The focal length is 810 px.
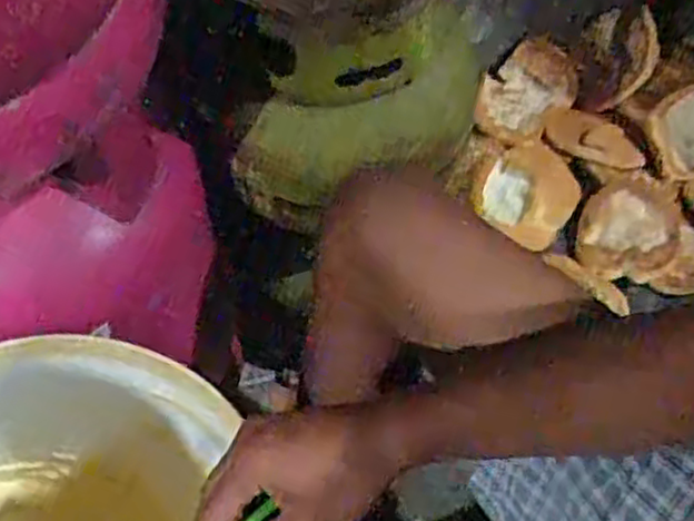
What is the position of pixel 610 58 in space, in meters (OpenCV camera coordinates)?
(0.374, -0.287, 1.136)

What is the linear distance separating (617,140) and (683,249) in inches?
7.31

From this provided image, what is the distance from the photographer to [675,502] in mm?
486

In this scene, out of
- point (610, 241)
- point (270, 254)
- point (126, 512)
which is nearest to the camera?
point (126, 512)

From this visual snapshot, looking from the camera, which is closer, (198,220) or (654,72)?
(198,220)

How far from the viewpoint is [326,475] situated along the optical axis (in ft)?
1.488

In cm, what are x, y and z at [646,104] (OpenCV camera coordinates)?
(44.4, -23.2, 118.2)

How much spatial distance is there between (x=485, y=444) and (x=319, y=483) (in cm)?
11.2

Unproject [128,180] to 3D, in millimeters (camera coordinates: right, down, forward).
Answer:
(-229, -83, 861)

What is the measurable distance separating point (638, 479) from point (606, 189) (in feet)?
2.297

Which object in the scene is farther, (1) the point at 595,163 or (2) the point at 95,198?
(1) the point at 595,163

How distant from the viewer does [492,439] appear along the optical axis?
1.649 ft

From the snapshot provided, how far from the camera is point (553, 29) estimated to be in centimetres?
108.5

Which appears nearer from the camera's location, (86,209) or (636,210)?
(86,209)

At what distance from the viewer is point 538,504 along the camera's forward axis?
539 mm

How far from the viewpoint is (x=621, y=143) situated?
1.149 meters

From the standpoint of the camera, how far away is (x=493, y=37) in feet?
3.675

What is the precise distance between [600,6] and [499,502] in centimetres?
71.4

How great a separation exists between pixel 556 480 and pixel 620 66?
2.582 ft

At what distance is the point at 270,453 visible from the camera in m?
0.455

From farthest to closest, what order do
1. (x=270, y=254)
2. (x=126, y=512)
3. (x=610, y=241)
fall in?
(x=610, y=241)
(x=270, y=254)
(x=126, y=512)

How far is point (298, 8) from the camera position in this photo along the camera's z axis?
627 millimetres

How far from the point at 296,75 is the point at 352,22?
7.2 cm
